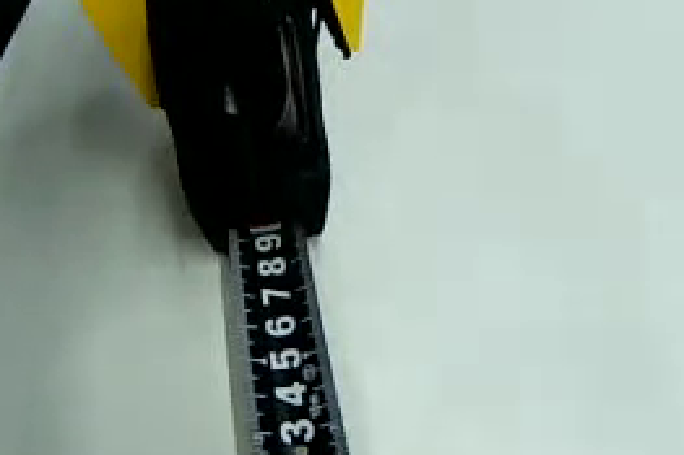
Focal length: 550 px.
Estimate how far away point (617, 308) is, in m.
0.16
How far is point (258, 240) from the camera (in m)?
0.16
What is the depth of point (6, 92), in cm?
24.8
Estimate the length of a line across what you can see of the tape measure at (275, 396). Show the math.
Real size: about 2.4 cm
Endpoints: (240, 404), (334, 384)
Size in the image = sqrt((334 - 240)^2 + (404 - 384)^2) = 96 px
